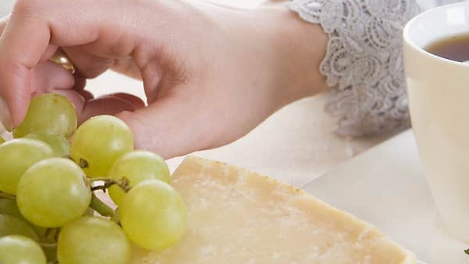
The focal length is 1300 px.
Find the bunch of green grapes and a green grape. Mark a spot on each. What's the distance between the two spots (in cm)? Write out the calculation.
Bunch of green grapes: at (67, 204), depth ≈ 38.9 cm
Green grape: at (53, 192), depth ≈ 38.8 cm
Offset in the image plane ≈ 0.5 cm
Depth offset = 38.9 - 38.8 = 0.1 cm
Distance = √(offset in the image plane² + depth offset²) = √(0.5² + 0.1²) = 0.5 cm
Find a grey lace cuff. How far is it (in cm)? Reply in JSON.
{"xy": [360, 42], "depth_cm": 62.4}
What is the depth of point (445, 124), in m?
0.490
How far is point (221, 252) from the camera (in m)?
0.404
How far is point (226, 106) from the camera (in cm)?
57.2
